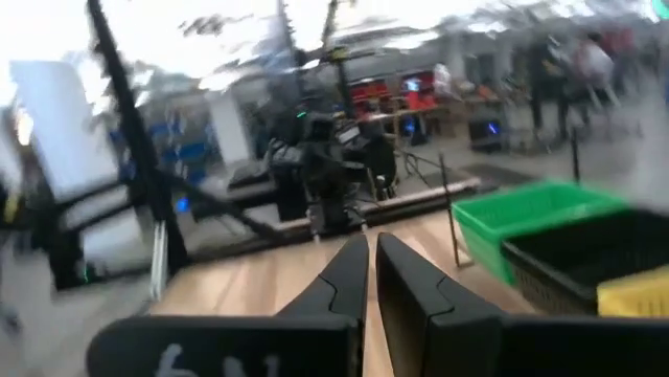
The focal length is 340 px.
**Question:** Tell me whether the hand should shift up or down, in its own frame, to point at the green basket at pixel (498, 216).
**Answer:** It's down.

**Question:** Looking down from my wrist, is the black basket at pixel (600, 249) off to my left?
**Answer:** no

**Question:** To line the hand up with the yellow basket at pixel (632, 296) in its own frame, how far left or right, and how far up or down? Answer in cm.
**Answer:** Go 18.0 centimetres right and 8.7 centimetres down.

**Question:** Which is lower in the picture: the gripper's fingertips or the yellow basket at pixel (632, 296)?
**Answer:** The yellow basket at pixel (632, 296) is lower in the picture.

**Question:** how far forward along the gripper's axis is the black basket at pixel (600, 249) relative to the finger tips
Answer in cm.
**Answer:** Around 20.4 centimetres to go.

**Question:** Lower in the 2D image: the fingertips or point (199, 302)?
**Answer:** Point (199, 302) is lower in the 2D image.

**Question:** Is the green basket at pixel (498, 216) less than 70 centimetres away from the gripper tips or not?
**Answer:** yes

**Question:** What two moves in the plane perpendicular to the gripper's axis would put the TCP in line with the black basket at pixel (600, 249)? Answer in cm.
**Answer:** Move the gripper 25.6 centimetres right and 12.3 centimetres down.

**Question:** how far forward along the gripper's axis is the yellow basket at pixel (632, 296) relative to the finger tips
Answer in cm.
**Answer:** Roughly 8.5 centimetres.

